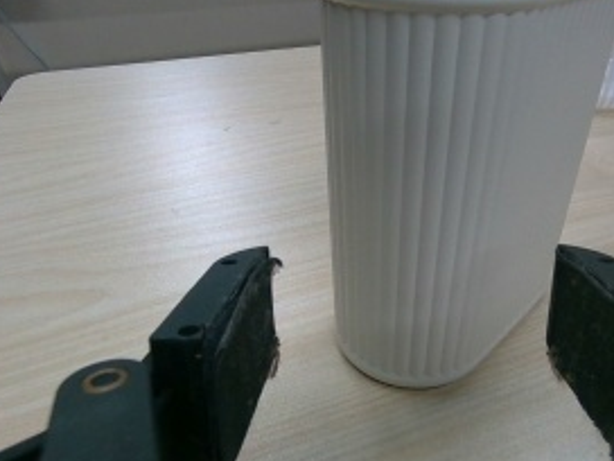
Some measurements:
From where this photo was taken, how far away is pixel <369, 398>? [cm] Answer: 15.4 cm
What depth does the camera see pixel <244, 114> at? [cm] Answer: 37.2 cm
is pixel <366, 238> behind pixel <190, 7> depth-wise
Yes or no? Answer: no
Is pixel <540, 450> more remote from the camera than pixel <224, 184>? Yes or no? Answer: no
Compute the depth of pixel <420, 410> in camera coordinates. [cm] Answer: 14.9 cm
